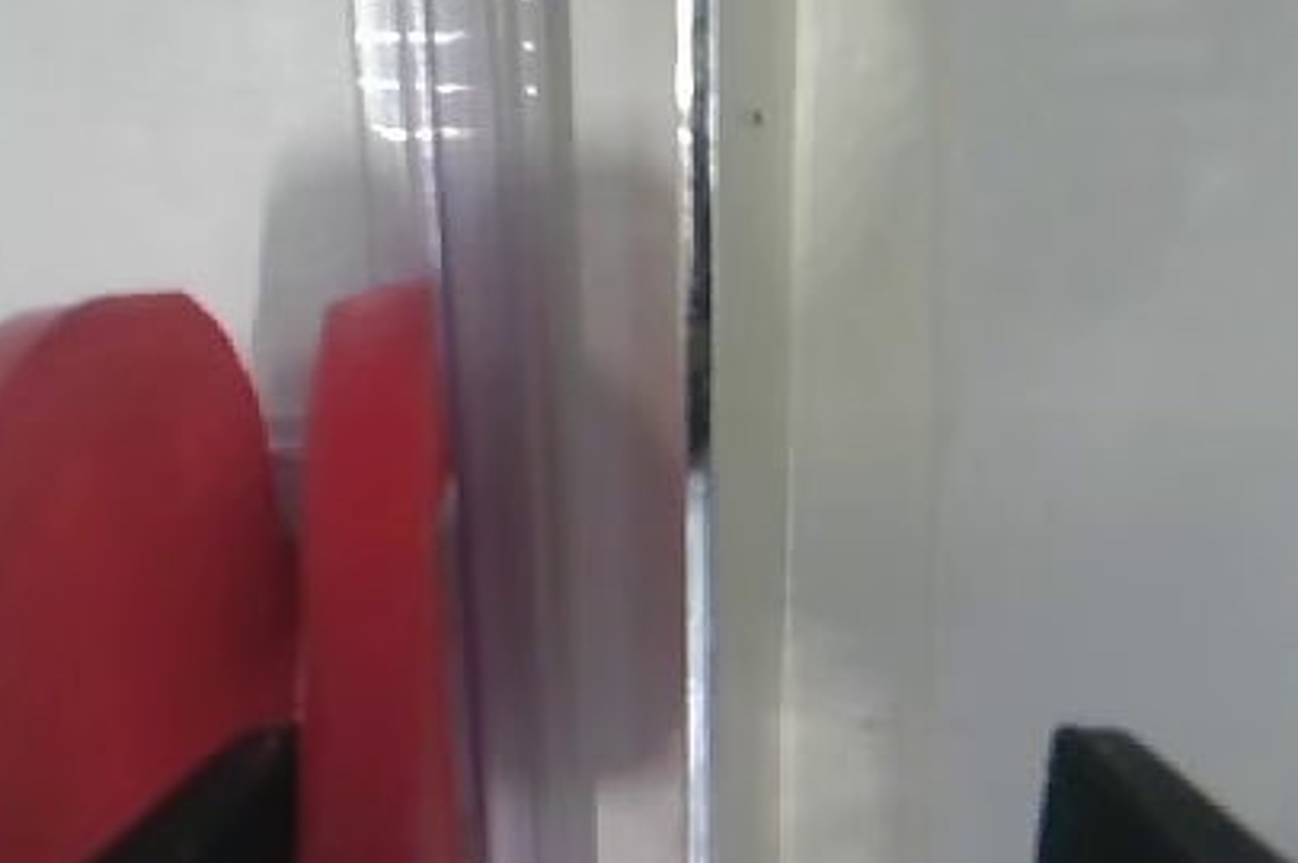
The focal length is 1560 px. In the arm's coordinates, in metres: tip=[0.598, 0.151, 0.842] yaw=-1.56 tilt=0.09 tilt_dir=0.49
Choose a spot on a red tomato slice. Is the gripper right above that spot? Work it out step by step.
Red tomato slice: pixel (62, 618)
Spot straight below the gripper: (698, 527)
Offset right in the image ≈ -0.046 m
Offset up in the image ≈ 0.014 m (measured parallel to the ground, though from here the point appears below the landing spot)
Image right, in the arm's axes = (cos(yaw), sin(yaw)) = (cos(-1.56), sin(-1.56)) = (0.011, -1.000)
Image up, in the arm's axes = (-sin(yaw), cos(yaw)) = (1.000, 0.011)
Move = offset right × image right + offset up × image up = -0.046 × (0.011, -1.000) + 0.014 × (1.000, 0.011) = (0.013, 0.046) m
Goal = tip + move = (0.598, 0.151) + (0.013, 0.046) = (0.611, 0.197) m
Length of the move = √(0.013² + 0.046²) = 0.048 m
Lined up (within 0.02 m)? 0.048 ≥ 0.02, so no
